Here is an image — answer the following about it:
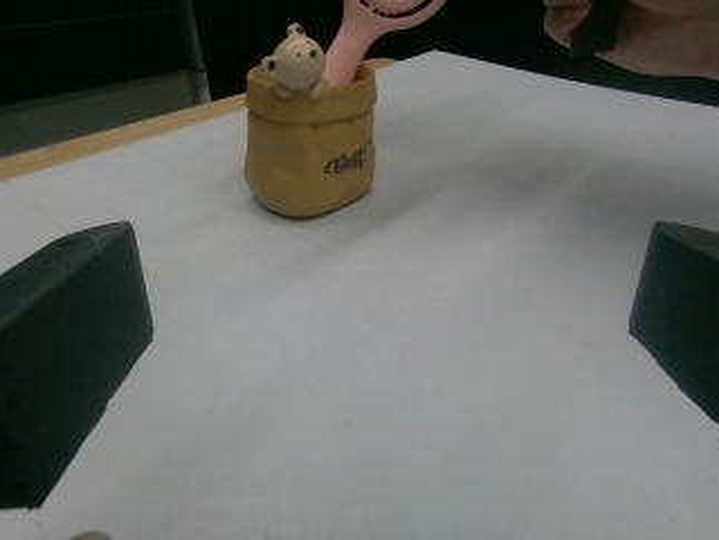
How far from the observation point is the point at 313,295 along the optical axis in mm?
244

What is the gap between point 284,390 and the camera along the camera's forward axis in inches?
7.70

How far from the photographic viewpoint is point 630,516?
15.4 centimetres

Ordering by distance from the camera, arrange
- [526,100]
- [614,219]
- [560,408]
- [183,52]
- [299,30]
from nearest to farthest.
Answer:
[560,408], [299,30], [614,219], [526,100], [183,52]

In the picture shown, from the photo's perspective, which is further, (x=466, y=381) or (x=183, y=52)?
(x=183, y=52)

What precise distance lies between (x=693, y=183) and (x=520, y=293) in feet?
0.682

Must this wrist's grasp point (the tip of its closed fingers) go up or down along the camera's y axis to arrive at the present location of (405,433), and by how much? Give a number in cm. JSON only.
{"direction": "down", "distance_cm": 6.5}

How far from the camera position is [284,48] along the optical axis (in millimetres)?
245

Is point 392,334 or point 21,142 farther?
point 21,142

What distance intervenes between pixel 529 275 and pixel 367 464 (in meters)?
0.142

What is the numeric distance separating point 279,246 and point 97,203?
13.5 centimetres

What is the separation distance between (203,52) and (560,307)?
70.12 inches

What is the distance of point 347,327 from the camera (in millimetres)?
226

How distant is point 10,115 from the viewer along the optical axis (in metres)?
1.451

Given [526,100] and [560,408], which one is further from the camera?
[526,100]

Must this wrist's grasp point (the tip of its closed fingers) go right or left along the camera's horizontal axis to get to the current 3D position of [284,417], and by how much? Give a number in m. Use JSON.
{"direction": "left", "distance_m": 0.035}

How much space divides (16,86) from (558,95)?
156.9 cm

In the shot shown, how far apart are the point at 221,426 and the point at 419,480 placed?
75mm

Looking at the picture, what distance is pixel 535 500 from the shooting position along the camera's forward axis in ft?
0.521

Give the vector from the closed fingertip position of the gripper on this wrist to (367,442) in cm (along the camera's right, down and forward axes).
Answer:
(-0.4, 6.7, 6.8)

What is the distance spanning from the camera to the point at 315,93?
26.0 centimetres

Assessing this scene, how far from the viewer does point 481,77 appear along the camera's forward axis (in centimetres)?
57.3

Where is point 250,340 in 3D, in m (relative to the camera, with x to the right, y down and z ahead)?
(-0.049, 0.032, 0.218)

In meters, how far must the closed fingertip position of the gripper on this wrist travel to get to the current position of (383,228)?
0.190

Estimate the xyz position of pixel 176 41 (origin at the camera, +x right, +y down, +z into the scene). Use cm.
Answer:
(-63.2, -78.7, 168.6)

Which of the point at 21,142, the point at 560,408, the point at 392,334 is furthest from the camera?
the point at 21,142

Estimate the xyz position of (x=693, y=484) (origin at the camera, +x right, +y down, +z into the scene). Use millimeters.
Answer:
(113, 73, 163)
